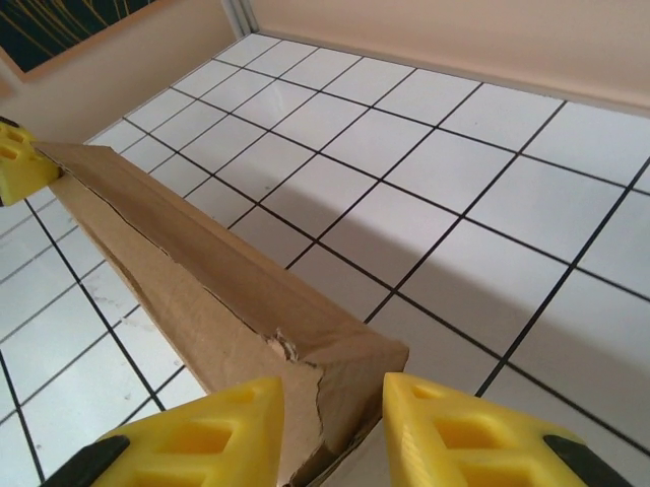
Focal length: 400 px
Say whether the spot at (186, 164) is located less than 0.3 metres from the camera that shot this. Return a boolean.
False
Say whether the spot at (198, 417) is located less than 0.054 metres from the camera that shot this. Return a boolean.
False
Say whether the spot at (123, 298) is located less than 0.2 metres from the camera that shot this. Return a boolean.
False
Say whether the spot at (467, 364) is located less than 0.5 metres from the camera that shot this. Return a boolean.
True
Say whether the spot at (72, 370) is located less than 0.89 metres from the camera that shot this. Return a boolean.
True
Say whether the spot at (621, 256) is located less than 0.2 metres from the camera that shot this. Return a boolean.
False
